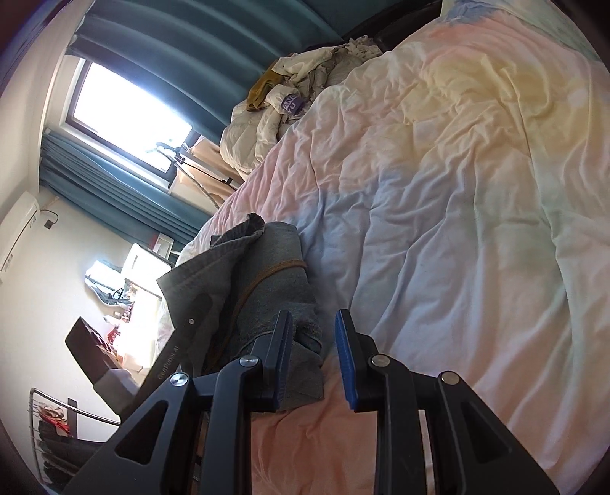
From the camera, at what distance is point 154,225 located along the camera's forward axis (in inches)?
68.54

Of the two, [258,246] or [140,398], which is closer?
[140,398]

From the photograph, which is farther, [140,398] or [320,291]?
[320,291]

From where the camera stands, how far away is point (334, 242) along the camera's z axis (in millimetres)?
308

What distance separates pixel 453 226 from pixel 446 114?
17.8 cm

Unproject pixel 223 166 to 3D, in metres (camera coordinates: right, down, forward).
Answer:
(-0.624, -0.644, 1.505)

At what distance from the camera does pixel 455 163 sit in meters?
0.218

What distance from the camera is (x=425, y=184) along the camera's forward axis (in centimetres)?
24.4

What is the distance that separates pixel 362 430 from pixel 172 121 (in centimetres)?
194.1

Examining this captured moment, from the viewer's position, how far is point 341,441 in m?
0.177

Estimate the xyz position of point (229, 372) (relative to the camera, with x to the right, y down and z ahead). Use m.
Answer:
(-0.029, 0.041, 0.072)

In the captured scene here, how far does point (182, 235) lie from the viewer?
1.852m

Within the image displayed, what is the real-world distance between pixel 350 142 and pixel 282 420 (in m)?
0.430

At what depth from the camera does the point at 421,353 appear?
0.168m

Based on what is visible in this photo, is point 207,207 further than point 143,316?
Yes

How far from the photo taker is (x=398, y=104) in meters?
0.326

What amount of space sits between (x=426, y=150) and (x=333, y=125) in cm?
22.3

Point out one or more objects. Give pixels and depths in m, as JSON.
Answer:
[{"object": "brown drawstring", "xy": [278, 267], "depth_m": 0.268}]
